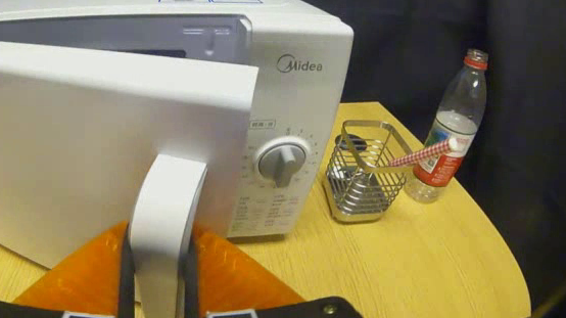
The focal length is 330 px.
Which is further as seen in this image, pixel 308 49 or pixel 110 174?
pixel 308 49

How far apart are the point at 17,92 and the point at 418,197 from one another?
17.26 inches

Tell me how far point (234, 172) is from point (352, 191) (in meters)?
0.260

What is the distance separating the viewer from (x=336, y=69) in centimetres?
21.0

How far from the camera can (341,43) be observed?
0.198 metres

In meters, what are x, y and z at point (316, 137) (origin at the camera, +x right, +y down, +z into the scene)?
(0.025, -0.017, 0.246)

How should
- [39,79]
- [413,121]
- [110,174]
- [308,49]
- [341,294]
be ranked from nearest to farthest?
[39,79] < [110,174] < [308,49] < [341,294] < [413,121]

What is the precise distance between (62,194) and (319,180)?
0.329m

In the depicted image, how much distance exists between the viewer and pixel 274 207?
0.291 meters

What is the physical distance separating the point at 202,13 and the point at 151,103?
11.1 cm

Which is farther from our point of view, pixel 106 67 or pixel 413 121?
pixel 413 121

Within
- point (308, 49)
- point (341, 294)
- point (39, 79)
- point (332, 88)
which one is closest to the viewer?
point (39, 79)

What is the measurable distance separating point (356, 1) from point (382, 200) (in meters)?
0.475

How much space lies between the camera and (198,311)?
0.289 ft

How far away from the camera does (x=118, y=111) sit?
10.6 cm

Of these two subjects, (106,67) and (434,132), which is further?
(434,132)

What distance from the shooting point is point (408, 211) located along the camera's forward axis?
15.95 inches

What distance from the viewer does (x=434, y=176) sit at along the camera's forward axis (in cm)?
39.1

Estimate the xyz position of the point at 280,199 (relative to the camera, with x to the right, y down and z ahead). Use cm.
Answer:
(-0.1, 4.0, 28.6)

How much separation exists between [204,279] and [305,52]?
0.154 metres

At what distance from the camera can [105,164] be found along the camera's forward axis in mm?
123

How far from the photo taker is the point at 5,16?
0.487 ft

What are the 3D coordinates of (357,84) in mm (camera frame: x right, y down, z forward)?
(169, -174, 710)
